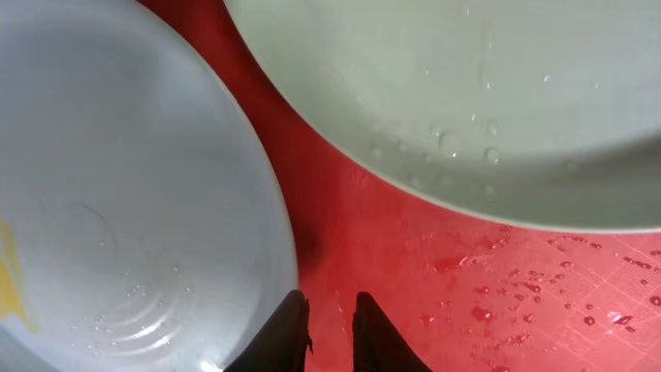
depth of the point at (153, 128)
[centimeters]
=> 10.7 centimeters
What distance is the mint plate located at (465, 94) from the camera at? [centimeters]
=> 9.7 centimeters
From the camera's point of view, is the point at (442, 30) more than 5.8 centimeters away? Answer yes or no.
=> Yes
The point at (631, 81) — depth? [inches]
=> 3.4 inches
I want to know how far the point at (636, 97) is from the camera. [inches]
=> 3.4 inches
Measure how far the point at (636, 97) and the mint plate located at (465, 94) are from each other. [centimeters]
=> 4.2 centimeters
